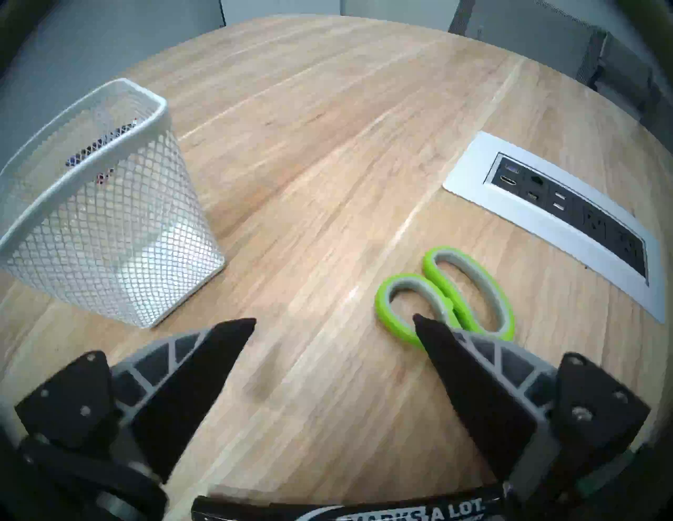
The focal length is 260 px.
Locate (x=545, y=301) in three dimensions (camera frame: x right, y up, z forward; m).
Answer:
(0.145, -0.033, 0.155)

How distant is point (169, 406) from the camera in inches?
2.41

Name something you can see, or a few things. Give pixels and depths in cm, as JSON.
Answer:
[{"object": "scissors", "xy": [447, 294], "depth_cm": 15.0}]

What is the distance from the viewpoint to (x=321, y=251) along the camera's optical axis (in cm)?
18.1

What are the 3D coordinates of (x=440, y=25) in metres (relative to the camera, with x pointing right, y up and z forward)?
(0.871, 1.842, 1.717)

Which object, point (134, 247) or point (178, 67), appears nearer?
point (134, 247)

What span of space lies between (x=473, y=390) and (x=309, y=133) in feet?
0.872

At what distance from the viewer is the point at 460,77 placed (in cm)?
35.5

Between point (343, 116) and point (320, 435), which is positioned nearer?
point (320, 435)

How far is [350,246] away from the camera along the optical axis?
0.183m

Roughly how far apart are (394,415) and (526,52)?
248.1 centimetres

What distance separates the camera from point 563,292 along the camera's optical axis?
0.157 meters

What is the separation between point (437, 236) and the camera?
0.186 m

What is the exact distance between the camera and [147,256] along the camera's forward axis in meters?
0.115

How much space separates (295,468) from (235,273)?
0.398 feet

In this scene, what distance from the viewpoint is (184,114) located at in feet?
1.000

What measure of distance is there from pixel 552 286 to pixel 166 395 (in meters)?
0.224

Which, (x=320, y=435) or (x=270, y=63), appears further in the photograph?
(x=270, y=63)
